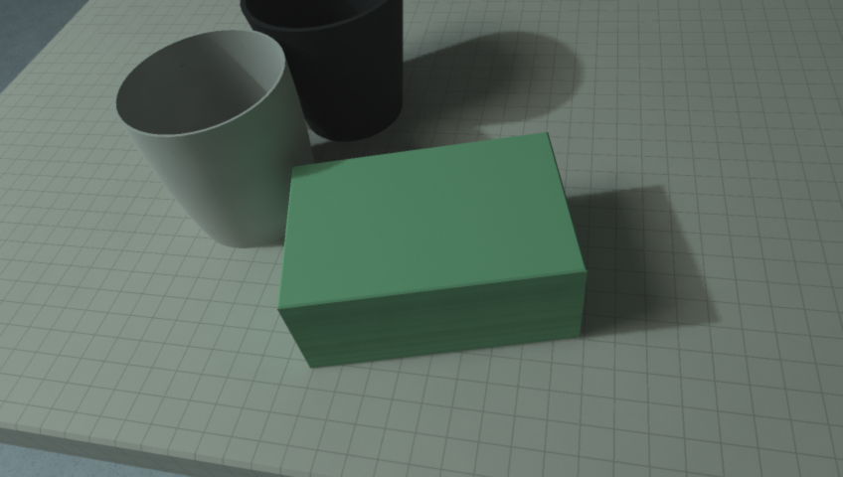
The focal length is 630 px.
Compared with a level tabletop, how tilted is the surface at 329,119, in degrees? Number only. 81
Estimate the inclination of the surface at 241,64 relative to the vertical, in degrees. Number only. 1
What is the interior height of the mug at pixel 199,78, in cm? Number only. 8
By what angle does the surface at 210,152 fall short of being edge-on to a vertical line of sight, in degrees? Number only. 1
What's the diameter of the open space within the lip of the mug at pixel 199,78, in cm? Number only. 8
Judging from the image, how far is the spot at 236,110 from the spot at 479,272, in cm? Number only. 18
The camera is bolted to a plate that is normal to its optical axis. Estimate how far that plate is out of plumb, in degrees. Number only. 50
